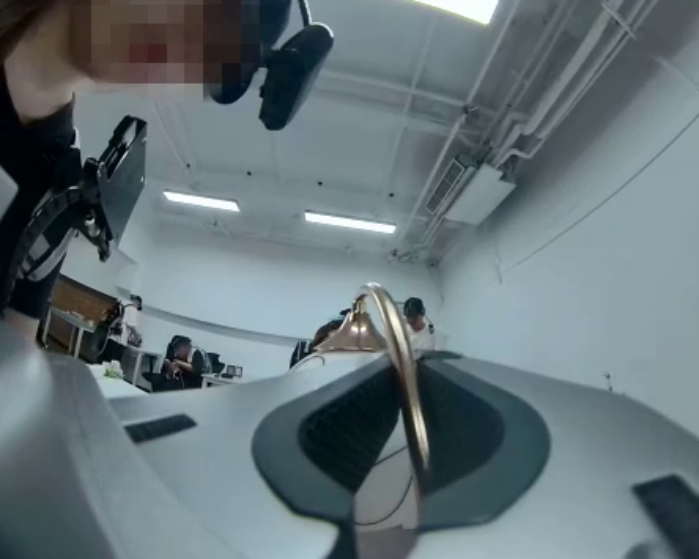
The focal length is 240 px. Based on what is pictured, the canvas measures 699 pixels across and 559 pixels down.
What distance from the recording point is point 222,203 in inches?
115.12

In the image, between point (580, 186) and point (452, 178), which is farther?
point (452, 178)

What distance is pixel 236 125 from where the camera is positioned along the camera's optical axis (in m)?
2.416

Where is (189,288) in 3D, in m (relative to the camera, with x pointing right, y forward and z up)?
(-2.680, 3.875, -0.239)

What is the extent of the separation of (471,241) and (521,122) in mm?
1980

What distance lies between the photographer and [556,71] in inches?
43.87

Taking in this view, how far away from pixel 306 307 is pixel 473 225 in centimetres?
288.6

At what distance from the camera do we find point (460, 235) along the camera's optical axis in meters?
3.449

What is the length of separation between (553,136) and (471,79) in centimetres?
101.2

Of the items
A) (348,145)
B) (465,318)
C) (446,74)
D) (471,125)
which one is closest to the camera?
(446,74)

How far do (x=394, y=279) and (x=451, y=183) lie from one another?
2279 millimetres

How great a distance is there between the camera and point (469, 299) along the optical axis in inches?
123.96

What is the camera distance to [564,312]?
1.526 m

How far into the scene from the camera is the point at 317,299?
3.988m

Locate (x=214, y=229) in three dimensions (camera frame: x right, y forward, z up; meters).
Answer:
(-2.471, 4.182, 0.819)

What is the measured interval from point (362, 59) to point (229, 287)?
12.275 feet

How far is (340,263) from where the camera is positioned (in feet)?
13.770

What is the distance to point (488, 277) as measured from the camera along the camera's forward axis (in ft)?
8.825

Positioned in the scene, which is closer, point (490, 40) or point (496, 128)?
point (490, 40)

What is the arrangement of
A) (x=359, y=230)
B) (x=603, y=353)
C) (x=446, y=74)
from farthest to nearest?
(x=359, y=230) → (x=446, y=74) → (x=603, y=353)

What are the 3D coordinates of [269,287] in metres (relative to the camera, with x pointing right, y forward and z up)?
(-1.297, 3.995, -0.146)

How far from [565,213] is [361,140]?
2281 millimetres

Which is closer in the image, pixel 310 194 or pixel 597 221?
pixel 597 221
